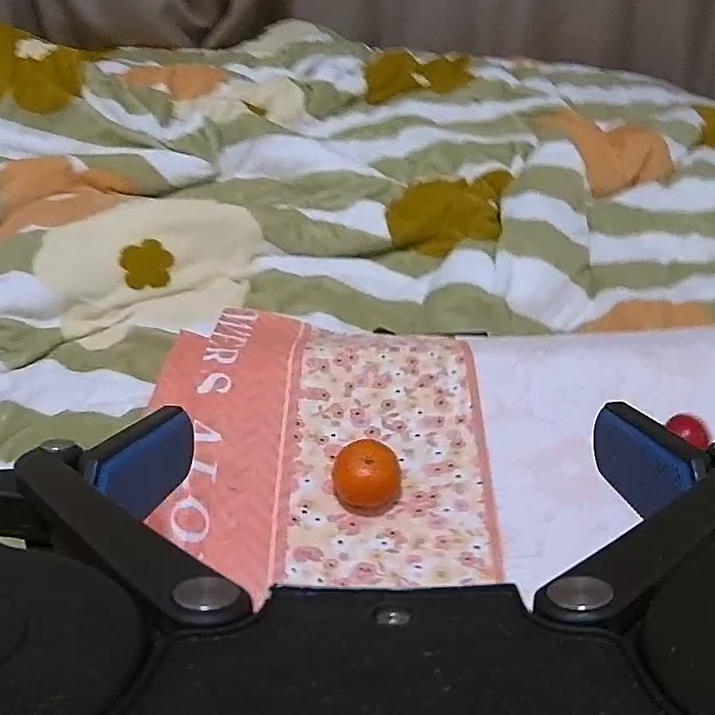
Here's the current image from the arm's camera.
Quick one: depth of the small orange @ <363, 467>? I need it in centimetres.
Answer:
30.6 cm.
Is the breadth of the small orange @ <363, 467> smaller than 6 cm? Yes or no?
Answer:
Yes.
